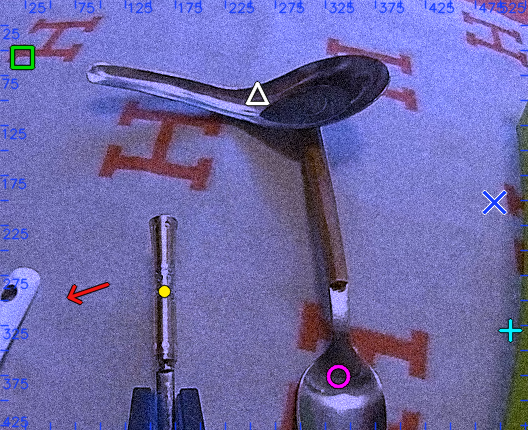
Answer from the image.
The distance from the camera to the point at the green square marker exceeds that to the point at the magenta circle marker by 89 mm.
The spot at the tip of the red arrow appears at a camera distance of 143 mm.
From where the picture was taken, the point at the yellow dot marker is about 138 mm away.
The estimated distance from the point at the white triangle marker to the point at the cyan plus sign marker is 140 mm.
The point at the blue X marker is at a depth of 178 mm.
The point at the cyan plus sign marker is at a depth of 147 mm.
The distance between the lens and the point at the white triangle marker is 191 mm.
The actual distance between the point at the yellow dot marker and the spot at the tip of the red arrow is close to 36 mm.
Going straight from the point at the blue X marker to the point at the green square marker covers 251 mm.
